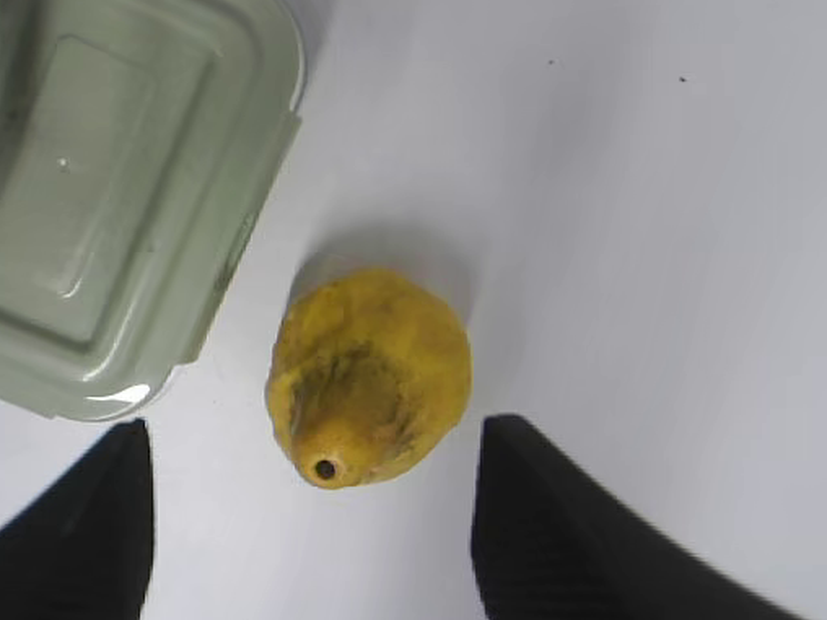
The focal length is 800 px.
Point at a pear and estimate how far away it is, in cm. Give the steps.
Pixel: (370, 376)
Endpoints: (345, 274), (392, 479)
Apparent span = √((392 - 345)² + (479 - 274)²) = 210 px
Real span ≈ 6.7 cm
Depth = focal length × real span / apparent span = 800 × 6.7 / 210 = 25.5 cm
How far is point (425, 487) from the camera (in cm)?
30.8
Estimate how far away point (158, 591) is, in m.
0.312
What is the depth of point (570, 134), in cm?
28.7
